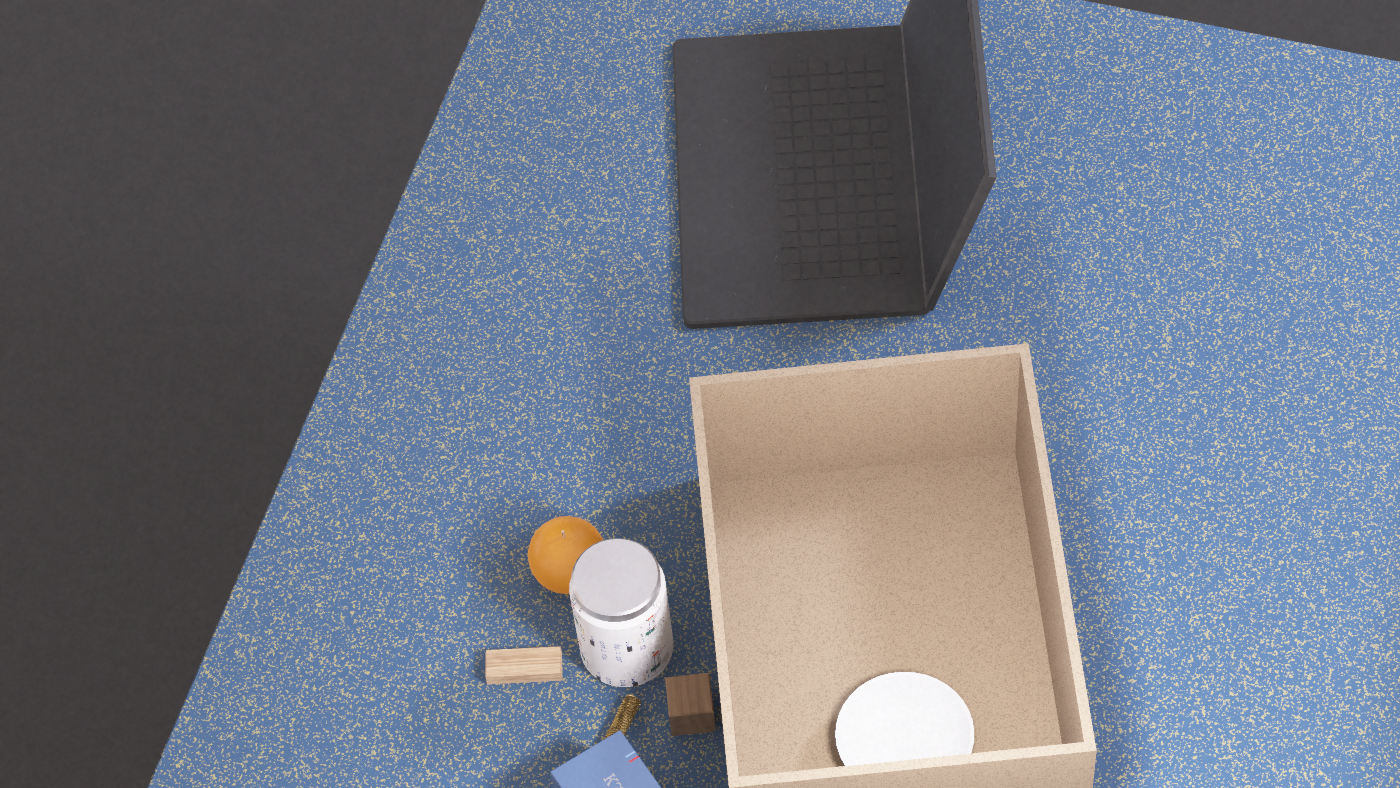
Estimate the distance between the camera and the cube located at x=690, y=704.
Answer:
Roughly 2.81 m.
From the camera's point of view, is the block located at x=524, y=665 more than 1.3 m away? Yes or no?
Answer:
Yes.
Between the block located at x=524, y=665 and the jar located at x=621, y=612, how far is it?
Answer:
Around 0.15 m, point to point.
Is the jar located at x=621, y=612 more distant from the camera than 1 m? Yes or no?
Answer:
Yes.
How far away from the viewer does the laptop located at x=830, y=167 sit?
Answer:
I'd estimate 3.15 m.
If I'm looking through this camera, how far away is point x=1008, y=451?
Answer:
Roughly 2.97 m.
